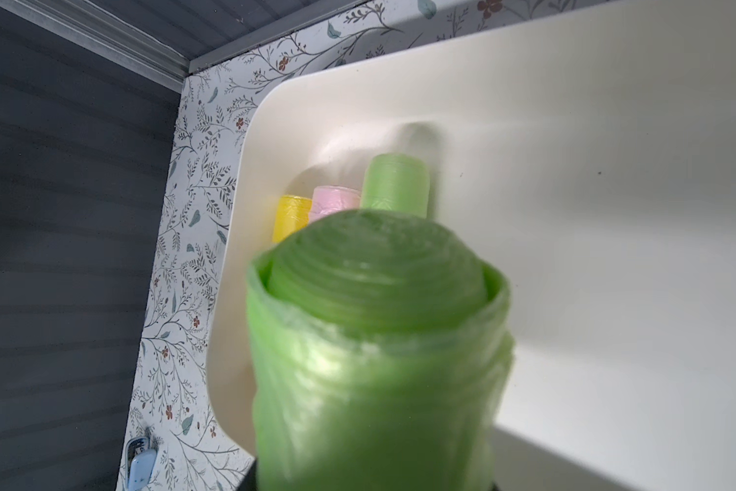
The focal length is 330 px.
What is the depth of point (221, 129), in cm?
44.2
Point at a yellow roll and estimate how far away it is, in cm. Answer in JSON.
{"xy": [293, 205], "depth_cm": 27.4}
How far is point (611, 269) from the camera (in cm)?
17.8
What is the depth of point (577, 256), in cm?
18.8
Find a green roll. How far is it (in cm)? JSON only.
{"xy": [397, 174], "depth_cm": 21.3}
